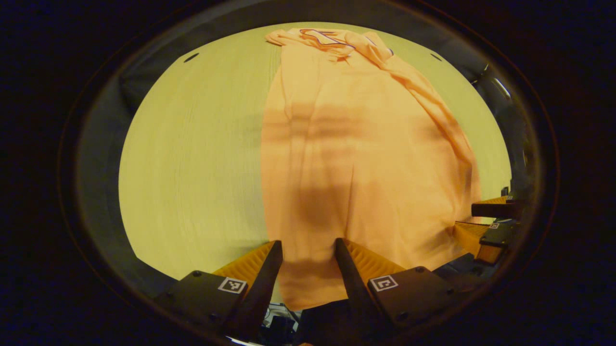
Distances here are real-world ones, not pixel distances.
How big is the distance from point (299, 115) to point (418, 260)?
0.248 metres

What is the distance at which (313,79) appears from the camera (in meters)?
0.168

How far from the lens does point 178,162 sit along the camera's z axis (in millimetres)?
151

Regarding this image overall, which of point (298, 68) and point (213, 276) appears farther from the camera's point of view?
point (298, 68)

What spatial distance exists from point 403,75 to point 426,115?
8.7 cm

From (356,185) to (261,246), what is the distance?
0.117 m

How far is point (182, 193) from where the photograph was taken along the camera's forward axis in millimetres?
144

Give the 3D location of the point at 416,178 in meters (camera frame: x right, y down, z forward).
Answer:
(0.123, 0.002, 0.142)

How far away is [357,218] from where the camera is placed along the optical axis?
13.9 centimetres

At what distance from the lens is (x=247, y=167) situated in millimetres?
148

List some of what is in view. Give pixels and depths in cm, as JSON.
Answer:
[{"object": "pale yellow-green table", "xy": [192, 158], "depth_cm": 15.2}, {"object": "orange shirt", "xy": [356, 158], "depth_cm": 14.8}]

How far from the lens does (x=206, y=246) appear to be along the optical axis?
13.2 cm

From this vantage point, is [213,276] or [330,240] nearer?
[213,276]

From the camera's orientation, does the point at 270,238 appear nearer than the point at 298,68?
Yes

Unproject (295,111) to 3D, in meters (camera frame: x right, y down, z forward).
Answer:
(-0.013, -0.083, 0.159)

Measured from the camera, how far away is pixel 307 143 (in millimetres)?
151

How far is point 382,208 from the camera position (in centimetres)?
13.9

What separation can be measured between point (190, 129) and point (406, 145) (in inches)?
11.10
